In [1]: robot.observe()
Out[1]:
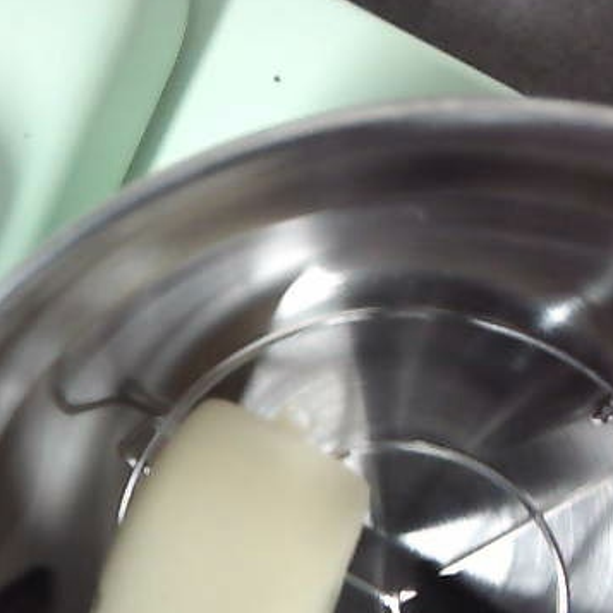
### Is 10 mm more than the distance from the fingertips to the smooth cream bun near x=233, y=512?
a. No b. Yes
a.

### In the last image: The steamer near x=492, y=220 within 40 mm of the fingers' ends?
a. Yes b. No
b.

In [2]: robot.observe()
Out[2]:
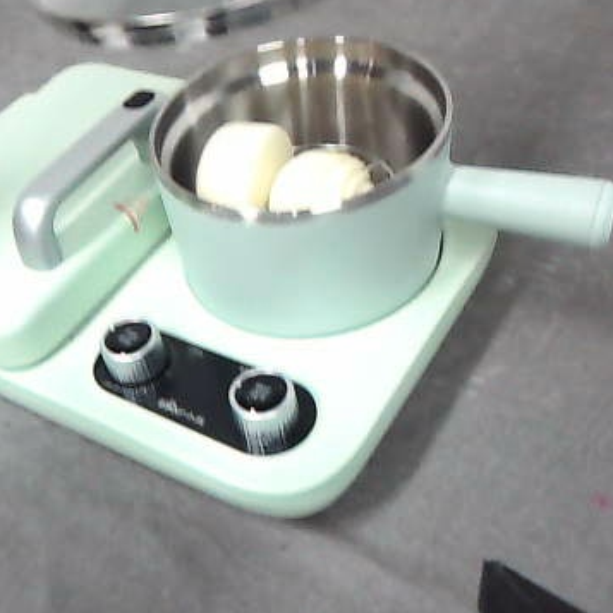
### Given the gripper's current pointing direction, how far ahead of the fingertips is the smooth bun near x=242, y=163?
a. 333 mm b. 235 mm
a.

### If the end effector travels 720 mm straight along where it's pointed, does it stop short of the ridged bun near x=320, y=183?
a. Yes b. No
b.

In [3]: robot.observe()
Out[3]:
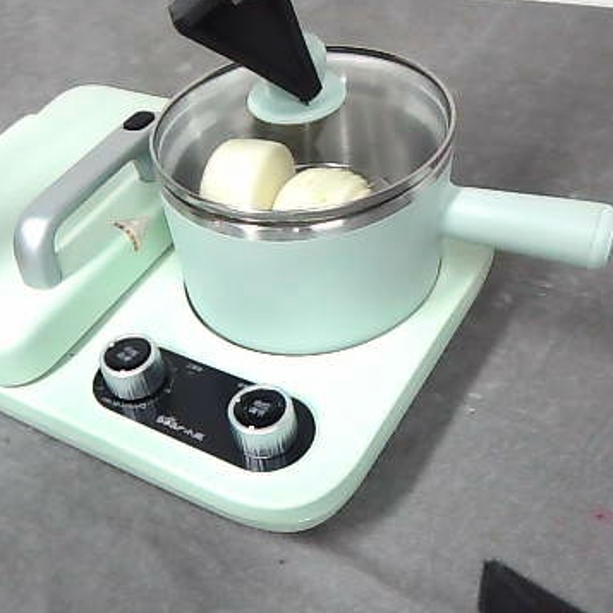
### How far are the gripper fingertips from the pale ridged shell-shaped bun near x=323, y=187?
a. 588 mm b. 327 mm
b.

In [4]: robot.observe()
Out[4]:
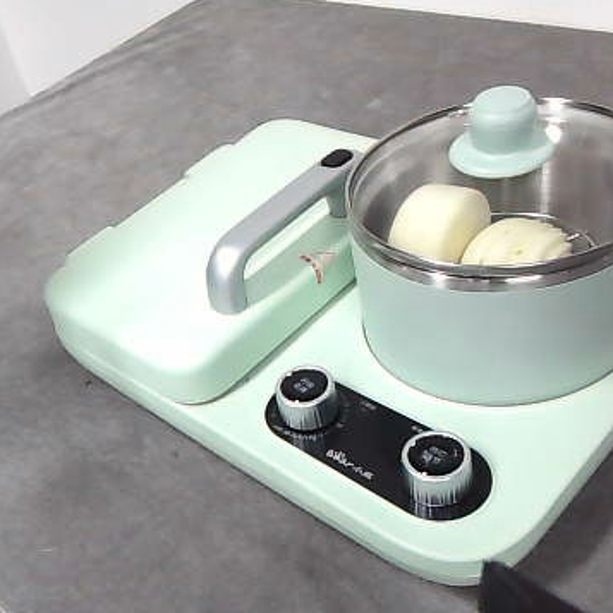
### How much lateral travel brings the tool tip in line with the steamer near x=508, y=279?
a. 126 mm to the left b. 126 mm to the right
b.

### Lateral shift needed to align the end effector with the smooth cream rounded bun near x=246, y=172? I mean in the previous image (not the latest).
9 mm to the right

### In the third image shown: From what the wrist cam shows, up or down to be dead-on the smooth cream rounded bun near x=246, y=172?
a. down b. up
b.

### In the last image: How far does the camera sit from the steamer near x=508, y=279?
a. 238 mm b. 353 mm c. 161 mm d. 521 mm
b.

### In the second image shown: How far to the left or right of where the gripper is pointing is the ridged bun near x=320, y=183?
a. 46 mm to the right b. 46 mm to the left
a.

